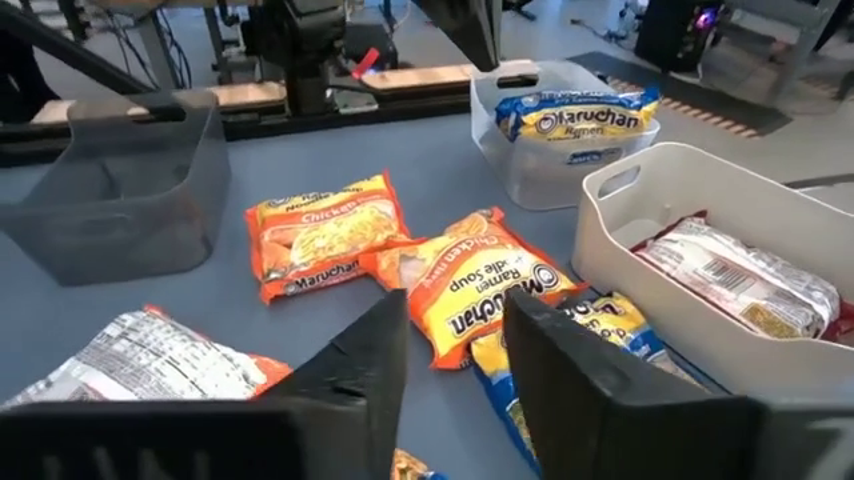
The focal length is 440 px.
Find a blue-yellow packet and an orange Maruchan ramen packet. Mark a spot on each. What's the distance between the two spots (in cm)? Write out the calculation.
Blue-yellow packet: pixel (553, 114), depth ≈ 37.4 cm
Orange Maruchan ramen packet: pixel (312, 228), depth ≈ 33.2 cm
Gap across the image ≈ 21.8 cm
Depth gap = 37.4 - 33.2 = 4.2 cm
Straight-line distance = sqrt(gap across the image^2 + depth gap^2) = sqrt(21.8^2 + 4.2^2) = 22.2 cm
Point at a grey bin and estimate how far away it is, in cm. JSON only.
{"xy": [114, 222], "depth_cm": 32.3}
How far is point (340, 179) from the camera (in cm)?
47.7
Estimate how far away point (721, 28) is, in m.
2.91
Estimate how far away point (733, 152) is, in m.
2.09
